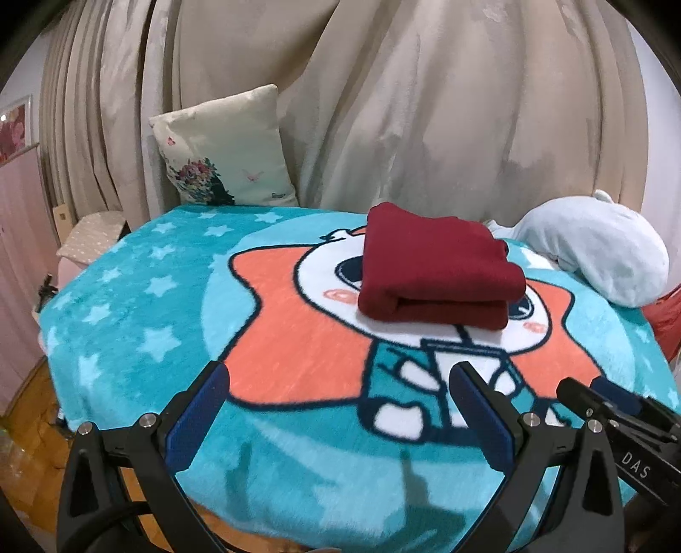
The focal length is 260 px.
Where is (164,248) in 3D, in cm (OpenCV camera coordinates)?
(-31.7, -6.9, 39.3)

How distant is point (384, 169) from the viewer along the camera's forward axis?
504mm

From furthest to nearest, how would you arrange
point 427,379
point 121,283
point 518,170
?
point 518,170
point 121,283
point 427,379

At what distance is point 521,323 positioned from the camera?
0.271m

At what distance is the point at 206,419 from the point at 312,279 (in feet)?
0.839

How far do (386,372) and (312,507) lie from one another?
0.131 m

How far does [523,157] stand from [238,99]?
1.901 feet

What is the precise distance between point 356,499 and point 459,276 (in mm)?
202

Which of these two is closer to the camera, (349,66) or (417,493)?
(417,493)

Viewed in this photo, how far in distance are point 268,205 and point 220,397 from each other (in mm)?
523

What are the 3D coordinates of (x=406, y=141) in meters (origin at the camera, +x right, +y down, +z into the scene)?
(0.131, -0.287, 0.449)

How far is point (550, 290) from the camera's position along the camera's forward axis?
12.94 inches

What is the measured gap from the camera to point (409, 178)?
50.0cm

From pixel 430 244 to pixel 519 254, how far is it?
0.285 meters

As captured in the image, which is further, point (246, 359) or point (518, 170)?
point (518, 170)

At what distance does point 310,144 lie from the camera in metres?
0.498

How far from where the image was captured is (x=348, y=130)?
47.3 centimetres

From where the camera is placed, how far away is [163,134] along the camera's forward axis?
0.427 m

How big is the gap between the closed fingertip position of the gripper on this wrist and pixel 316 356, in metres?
0.108

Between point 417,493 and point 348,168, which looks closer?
point 417,493

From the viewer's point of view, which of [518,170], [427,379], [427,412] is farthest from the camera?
[518,170]

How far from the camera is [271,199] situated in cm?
54.7

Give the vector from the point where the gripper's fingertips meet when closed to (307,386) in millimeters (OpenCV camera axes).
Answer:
(-27, 48, 75)

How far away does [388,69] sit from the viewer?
380 millimetres

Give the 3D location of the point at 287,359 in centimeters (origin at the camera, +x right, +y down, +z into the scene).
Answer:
(-4.7, 6.6, 22.8)

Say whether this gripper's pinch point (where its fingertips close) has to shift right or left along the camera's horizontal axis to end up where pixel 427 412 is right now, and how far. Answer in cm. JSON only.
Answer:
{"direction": "right", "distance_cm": 7.2}

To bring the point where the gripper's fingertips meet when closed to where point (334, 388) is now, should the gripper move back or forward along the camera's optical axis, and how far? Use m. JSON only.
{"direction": "forward", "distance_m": 0.074}
